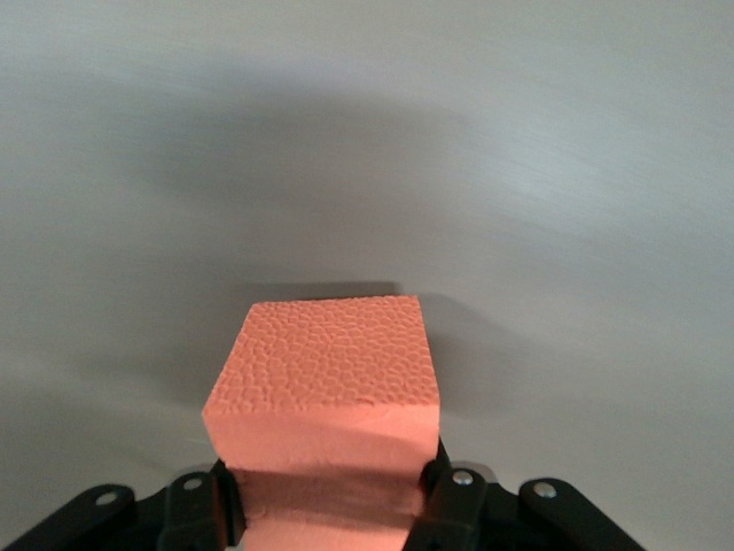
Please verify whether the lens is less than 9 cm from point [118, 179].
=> no
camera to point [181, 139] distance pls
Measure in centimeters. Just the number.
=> 16.6
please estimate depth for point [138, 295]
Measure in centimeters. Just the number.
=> 18.4
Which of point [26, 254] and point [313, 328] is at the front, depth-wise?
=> point [313, 328]
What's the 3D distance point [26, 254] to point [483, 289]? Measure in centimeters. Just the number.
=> 18.8
